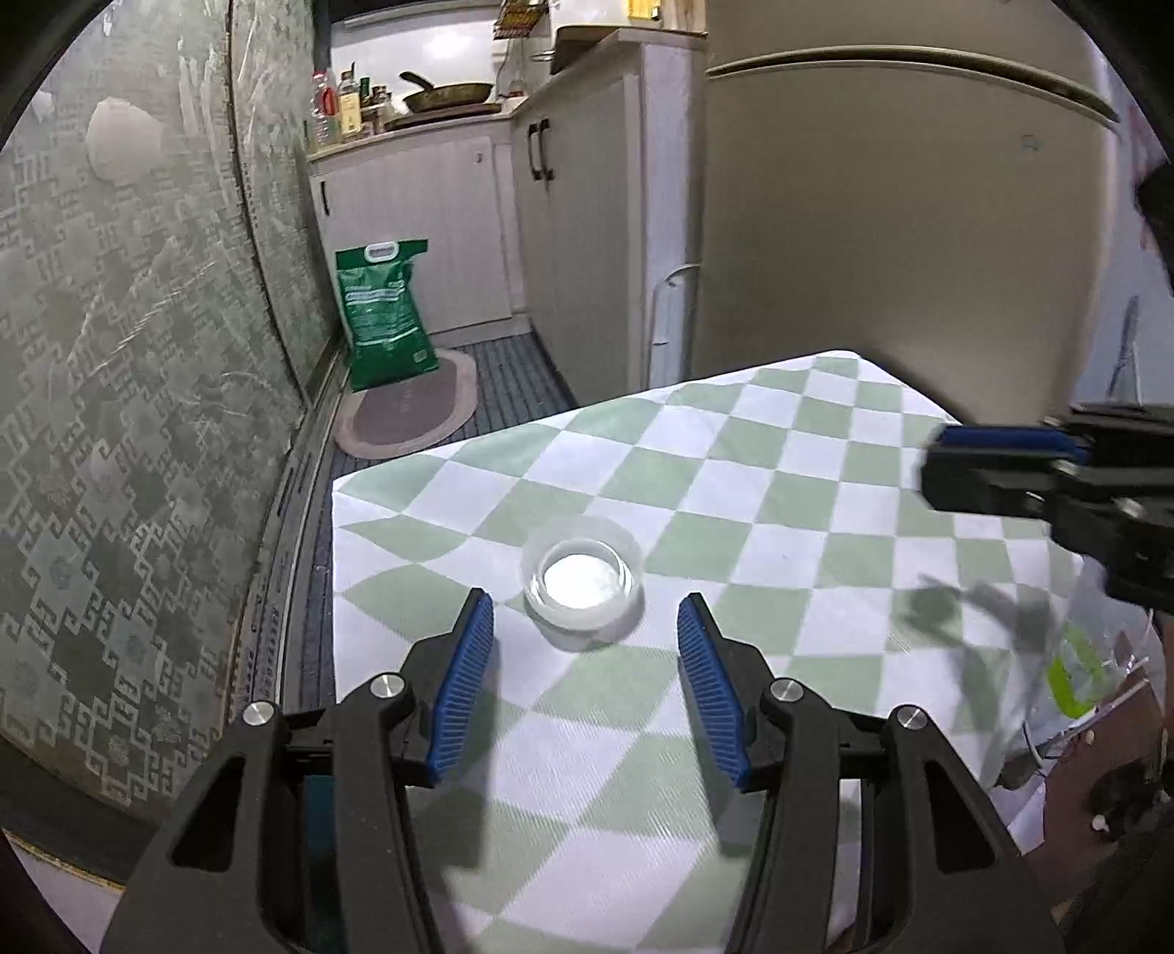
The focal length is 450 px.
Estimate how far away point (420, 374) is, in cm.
124.2
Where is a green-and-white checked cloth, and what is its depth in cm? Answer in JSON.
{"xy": [585, 823], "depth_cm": 8.4}
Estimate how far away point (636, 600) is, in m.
0.144
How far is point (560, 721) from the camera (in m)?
0.110
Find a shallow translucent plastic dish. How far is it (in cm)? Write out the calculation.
Pixel: (580, 564)
Edge pixels: (522, 574), (641, 574)
Apparent span = 641 − 522 = 119 px
Physical span ≈ 4.1 cm
Distance = focal length × physical span / apparent span = 450 × 4.1 / 119 = 15.5 cm
